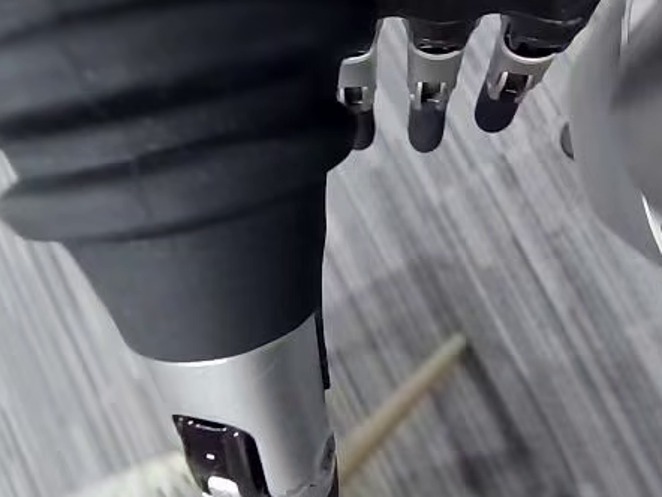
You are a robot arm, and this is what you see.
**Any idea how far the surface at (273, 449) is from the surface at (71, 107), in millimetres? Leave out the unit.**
58

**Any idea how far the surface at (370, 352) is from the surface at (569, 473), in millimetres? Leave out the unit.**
328

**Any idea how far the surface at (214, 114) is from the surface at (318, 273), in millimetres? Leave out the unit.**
30

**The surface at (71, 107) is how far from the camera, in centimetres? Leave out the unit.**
5

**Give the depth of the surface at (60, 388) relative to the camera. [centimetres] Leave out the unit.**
126

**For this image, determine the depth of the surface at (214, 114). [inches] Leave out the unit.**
2

